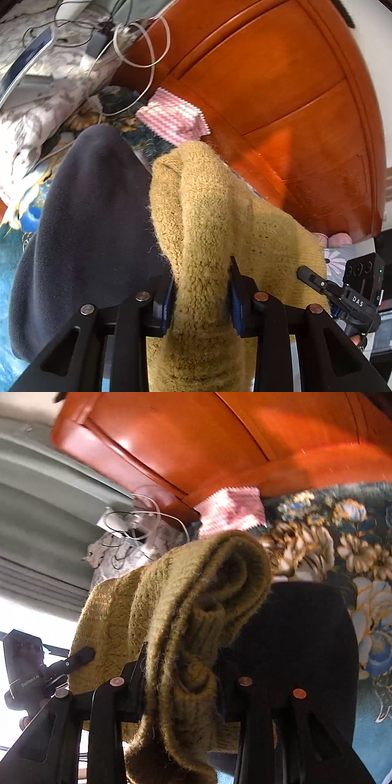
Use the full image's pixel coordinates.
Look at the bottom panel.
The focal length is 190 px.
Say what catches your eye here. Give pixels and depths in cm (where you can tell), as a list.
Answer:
- blue floral cover (360, 572)
- dark fleece (300, 633)
- sweater (204, 584): 7.9 cm

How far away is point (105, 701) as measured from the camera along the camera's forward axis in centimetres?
5.6

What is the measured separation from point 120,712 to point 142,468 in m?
0.530

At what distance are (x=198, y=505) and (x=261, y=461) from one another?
0.255m

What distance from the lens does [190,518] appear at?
0.616m

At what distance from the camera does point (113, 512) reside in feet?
2.489

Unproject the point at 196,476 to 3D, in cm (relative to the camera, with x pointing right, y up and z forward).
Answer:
(0.9, 30.4, 43.8)

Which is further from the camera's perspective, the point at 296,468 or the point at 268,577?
the point at 296,468

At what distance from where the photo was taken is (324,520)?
13.44 inches

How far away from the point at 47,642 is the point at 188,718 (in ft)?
4.299

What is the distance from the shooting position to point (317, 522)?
352mm

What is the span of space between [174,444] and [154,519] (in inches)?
11.91

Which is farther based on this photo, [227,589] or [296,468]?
[296,468]

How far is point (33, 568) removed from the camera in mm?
690

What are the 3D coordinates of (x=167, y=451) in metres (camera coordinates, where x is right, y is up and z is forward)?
(-0.059, 0.337, 0.360)

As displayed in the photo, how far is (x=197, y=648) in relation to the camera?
82 mm

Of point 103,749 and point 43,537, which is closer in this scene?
point 103,749

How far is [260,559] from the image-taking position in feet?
0.301
